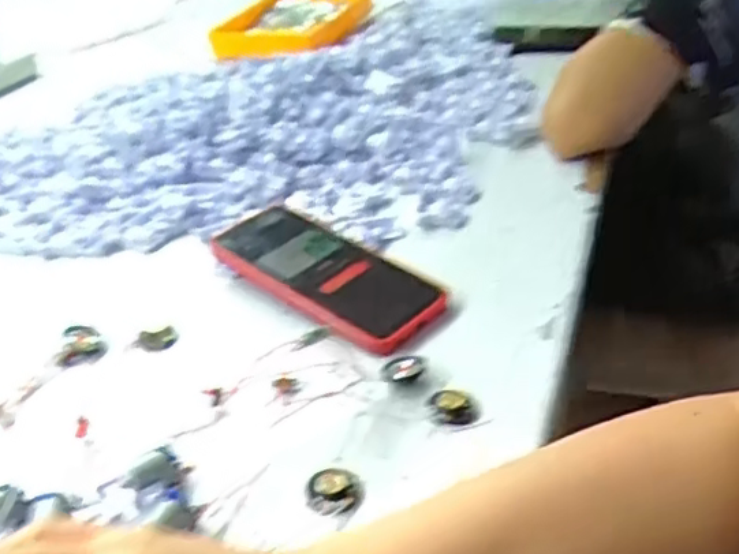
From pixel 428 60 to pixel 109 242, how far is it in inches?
16.91

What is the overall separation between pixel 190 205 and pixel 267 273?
13.6cm

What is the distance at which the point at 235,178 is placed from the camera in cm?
63.9

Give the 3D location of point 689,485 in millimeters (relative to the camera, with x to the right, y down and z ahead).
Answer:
(134, 88, 337)

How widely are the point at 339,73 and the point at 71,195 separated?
1.024ft

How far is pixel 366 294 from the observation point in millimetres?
499

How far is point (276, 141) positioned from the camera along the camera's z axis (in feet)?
2.259

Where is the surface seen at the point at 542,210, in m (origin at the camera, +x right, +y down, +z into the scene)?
(0.135, -0.052, 0.618)

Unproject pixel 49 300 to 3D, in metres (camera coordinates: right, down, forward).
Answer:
(-0.224, 0.017, 0.539)

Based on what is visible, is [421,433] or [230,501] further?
[421,433]

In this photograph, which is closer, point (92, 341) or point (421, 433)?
point (421, 433)

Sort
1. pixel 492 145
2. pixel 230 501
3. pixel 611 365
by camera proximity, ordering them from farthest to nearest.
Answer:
pixel 611 365 → pixel 492 145 → pixel 230 501

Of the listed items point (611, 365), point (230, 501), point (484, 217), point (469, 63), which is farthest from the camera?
point (611, 365)

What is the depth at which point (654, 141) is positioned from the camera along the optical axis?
70.9 centimetres

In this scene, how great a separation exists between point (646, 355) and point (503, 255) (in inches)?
17.27

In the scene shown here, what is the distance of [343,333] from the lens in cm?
48.2

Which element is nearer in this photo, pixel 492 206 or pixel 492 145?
pixel 492 206

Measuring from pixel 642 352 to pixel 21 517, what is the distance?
2.445 feet

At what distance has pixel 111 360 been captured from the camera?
1.595 feet

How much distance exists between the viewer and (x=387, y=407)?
42.9cm

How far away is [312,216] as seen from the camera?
0.602 m

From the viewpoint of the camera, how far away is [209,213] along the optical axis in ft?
2.038

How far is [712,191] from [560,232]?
29.2 centimetres
